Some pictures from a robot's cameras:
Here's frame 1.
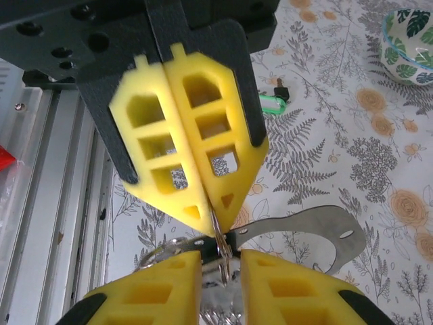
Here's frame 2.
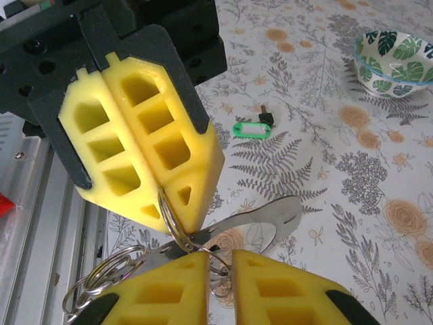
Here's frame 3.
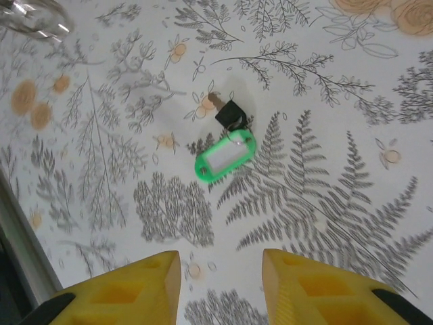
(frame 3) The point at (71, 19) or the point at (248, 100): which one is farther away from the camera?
the point at (71, 19)

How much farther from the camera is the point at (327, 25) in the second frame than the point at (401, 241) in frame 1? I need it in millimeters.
235 mm

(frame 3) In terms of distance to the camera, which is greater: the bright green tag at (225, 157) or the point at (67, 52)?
the point at (67, 52)

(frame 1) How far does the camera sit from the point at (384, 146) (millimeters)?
315 mm

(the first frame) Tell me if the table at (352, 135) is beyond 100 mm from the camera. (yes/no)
yes

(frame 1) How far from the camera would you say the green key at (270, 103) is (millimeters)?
318 mm

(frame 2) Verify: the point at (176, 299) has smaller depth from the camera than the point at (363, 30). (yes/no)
yes

